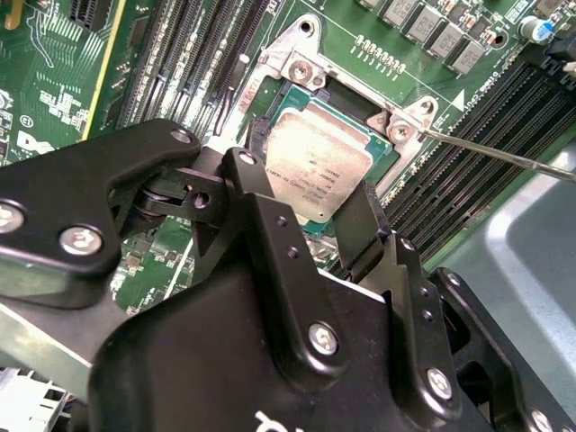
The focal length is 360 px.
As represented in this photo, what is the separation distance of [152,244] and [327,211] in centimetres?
9.2

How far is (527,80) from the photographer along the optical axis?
13.4 cm

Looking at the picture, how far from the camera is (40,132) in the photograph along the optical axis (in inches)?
5.88

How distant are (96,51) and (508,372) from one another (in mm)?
170

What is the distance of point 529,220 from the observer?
0.156 metres

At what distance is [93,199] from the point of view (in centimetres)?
7.2

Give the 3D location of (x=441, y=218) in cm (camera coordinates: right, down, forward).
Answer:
(7.4, 0.2, 16.9)

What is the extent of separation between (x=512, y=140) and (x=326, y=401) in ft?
0.447

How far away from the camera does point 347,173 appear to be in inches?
5.85

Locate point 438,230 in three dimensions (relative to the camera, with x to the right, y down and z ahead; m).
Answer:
(0.075, 0.008, 0.174)

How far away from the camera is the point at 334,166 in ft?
0.481

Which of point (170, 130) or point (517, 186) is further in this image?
point (517, 186)

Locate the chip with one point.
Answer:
(315, 170)

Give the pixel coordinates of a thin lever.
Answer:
(504, 154)

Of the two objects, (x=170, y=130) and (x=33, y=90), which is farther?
(x=33, y=90)

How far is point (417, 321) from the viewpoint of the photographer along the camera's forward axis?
8.7 cm

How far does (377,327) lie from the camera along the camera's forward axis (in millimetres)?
88

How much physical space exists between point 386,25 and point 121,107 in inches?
4.07

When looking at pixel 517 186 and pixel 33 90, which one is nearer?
pixel 33 90
